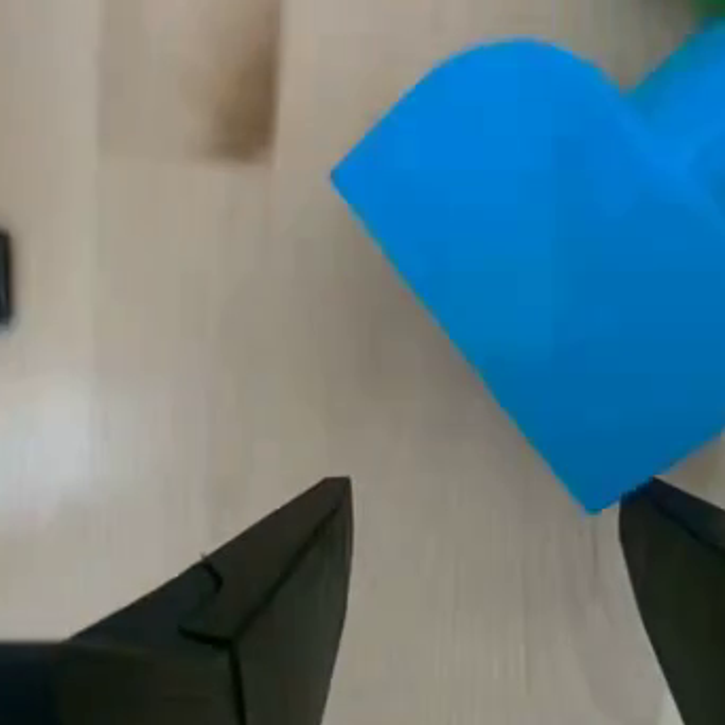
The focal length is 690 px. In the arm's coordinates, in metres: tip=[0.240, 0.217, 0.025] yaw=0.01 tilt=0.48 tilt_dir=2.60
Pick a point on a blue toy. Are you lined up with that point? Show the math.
Blue toy: pixel (558, 198)
Where the gripper would land: (522, 471)
Error right in the image ≈ 0.013 m
Error up in the image ≈ 0.045 m
Image right, in the arm's axes = (cos(yaw), sin(yaw)) = (cos(0.01), sin(0.01)) = (1.000, 0.010)
Image up, in the arm's axes = (-sin(yaw), cos(yaw)) = (-0.010, 1.000)
Move = error right × image right + error up × image up = 0.013 × (1.000, 0.010) + 0.045 × (-0.010, 1.000) = (0.013, 0.045) m
Target = tip + move = (0.240, 0.217) + (0.013, 0.045) = (0.253, 0.262) m
Length of the move = √(0.013² + 0.045²) = 0.047 m
Lined up (within 0.02 m)? 0.047 ≥ 0.02, so no
